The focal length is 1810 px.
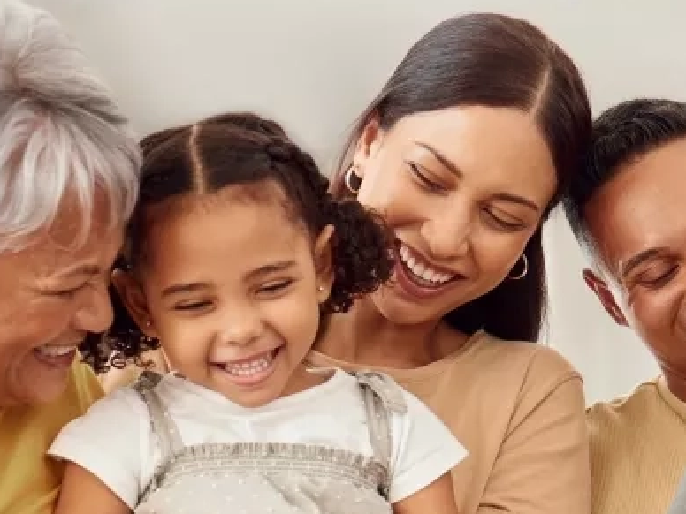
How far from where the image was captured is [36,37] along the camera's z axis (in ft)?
5.62

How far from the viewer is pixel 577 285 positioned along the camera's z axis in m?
11.7

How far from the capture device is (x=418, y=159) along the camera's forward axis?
83.7 inches

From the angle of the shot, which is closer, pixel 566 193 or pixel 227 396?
pixel 227 396

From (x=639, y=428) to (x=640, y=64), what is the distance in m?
8.18

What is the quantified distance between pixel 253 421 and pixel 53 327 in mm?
246

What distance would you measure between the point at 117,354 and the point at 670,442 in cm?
68

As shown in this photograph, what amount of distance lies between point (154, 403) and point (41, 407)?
0.12m

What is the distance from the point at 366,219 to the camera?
1.97m

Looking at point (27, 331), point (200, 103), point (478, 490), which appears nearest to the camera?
point (27, 331)

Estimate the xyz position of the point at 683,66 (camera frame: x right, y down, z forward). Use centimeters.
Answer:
(195, -110, 1028)

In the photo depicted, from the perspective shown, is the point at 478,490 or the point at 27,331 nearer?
the point at 27,331

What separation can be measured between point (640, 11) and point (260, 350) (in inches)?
290

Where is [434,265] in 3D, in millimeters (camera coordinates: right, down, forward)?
(105, 10, 2098)

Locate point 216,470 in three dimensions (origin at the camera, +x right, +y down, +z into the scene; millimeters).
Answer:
(-124, 212, 1823)

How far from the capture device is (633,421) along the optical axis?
7.40 ft

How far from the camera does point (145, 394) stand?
1.90 meters

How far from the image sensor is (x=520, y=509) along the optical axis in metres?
2.00

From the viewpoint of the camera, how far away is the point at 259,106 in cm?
1100

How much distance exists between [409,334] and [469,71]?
0.32 m

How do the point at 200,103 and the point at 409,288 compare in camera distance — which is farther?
the point at 200,103

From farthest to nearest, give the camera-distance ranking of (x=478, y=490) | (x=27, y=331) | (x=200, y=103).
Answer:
(x=200, y=103) > (x=478, y=490) > (x=27, y=331)

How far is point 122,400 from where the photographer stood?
1.88 m
